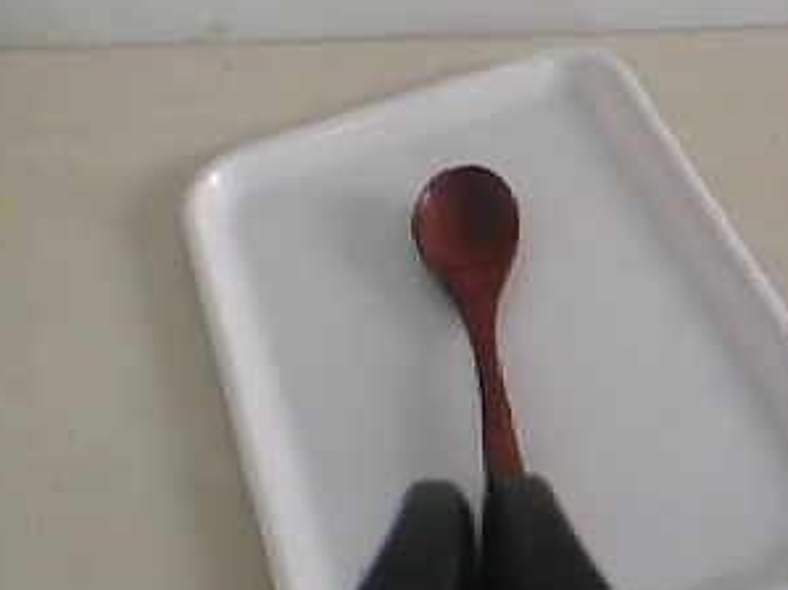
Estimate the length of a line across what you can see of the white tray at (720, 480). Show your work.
Real size ≈ 20.3 cm
Opposite edges: (242, 448), (782, 306)
Size in the image = √((782 − 242)² + (448 − 306)²) = 558 px
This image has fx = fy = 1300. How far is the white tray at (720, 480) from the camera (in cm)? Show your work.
Distance = focal length × real size ÷ size in the image = 1300 × 20.3 ÷ 558 = 47.3 cm
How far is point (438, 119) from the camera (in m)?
0.57
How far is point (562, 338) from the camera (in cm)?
48.9
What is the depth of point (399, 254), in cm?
52.6
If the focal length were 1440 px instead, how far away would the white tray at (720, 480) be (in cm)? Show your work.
Distance = focal length × real size ÷ size in the image = 1440 × 20.3 ÷ 558 = 52.4 cm
